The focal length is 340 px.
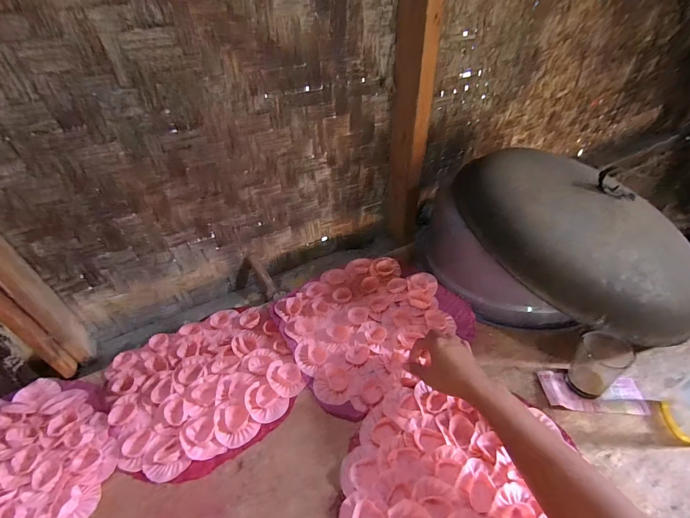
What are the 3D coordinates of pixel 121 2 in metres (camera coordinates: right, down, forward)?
(-0.331, -0.381, 0.512)

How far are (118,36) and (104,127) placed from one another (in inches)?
5.83

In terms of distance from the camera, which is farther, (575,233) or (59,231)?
(59,231)

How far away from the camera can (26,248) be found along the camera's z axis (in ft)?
2.184

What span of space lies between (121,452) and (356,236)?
0.708m

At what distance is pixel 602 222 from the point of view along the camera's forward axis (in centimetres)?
56.0

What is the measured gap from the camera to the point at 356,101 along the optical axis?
78.3 cm

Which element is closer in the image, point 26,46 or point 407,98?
point 26,46

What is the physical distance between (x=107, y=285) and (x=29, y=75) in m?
0.419

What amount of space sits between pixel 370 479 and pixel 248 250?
592mm

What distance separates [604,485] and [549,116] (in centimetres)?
107.1

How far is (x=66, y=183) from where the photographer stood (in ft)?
2.034

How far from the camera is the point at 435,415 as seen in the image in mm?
535

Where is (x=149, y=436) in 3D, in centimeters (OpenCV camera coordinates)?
(-31.2, 28.3, 55.0)

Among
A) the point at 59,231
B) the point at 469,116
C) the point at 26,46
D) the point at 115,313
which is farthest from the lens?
the point at 469,116

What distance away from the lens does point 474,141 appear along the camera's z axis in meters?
0.992

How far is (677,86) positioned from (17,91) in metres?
2.034

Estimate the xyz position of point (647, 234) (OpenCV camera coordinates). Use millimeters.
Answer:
(522, -42, 594)

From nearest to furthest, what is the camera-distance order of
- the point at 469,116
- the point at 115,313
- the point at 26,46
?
the point at 26,46, the point at 115,313, the point at 469,116

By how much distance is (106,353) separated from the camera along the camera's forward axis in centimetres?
83.3

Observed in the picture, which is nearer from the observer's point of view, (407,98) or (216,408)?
(216,408)

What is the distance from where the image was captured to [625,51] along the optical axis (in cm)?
107.8

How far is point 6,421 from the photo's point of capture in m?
0.581
